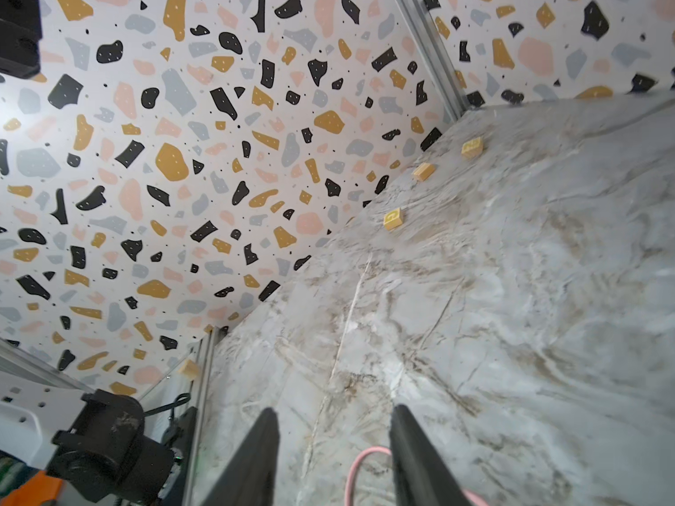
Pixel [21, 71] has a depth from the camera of 16.8 centimeters.
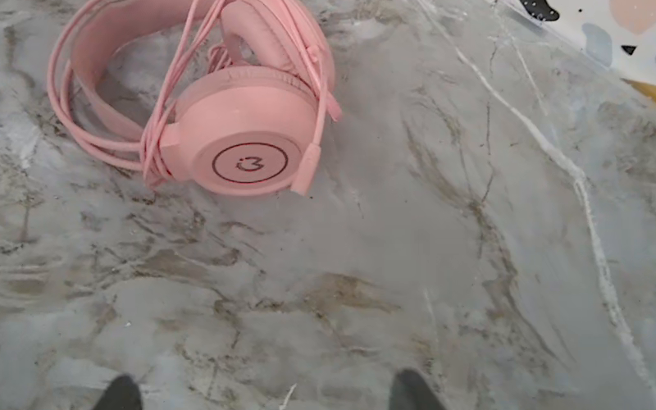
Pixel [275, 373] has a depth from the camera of 37.6 centimeters.
